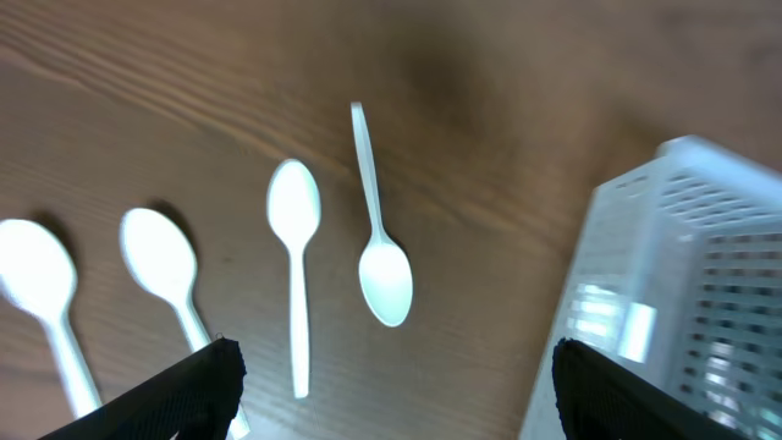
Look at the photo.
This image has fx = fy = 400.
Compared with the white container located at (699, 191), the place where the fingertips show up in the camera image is lower.
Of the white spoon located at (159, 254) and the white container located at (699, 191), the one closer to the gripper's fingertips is the white spoon.
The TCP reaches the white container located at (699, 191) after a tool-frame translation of 22.2 cm right, 3.4 cm down and 19.5 cm forward.
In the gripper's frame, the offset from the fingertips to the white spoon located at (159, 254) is 16.0 cm left, 6.8 cm down and 16.1 cm forward.
